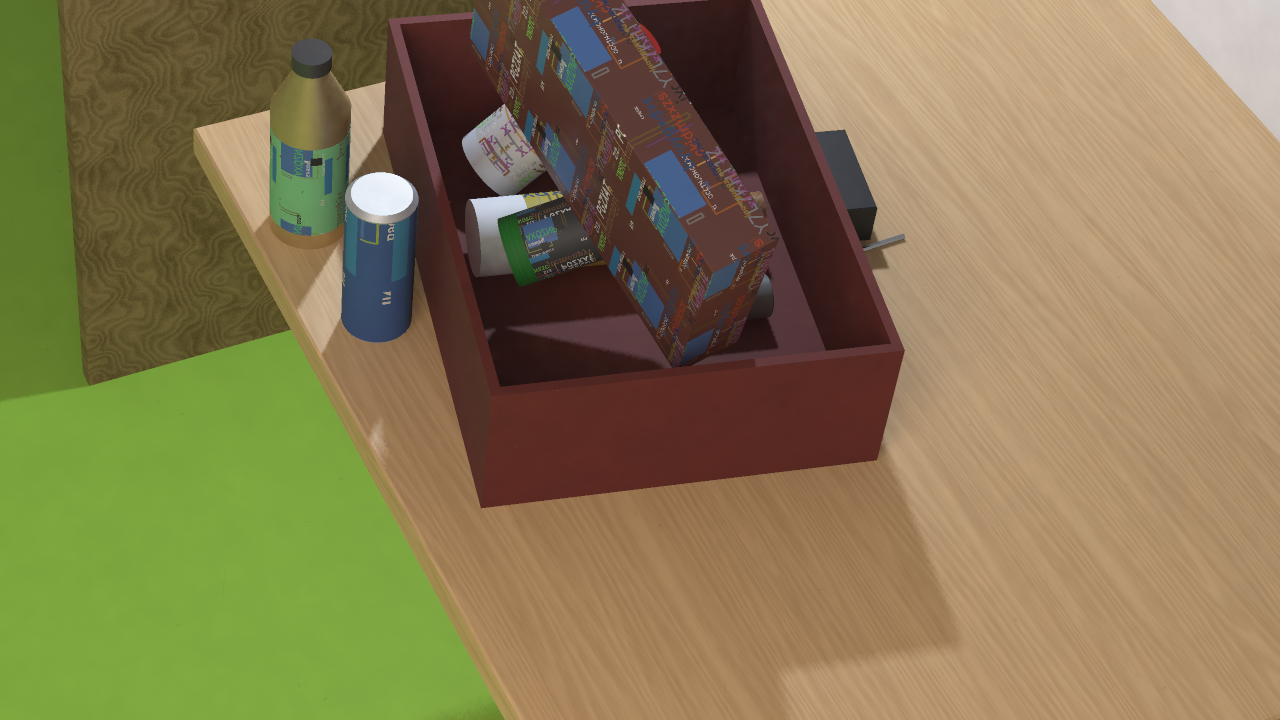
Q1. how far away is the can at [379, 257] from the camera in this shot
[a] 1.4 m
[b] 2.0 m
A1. b

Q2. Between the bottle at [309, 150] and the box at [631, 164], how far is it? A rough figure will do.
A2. 0.3 m.

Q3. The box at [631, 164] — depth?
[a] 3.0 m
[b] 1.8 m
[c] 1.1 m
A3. b

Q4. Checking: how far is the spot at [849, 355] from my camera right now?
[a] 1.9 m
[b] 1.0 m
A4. a

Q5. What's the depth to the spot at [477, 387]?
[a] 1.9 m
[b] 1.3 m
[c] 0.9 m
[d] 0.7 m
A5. a

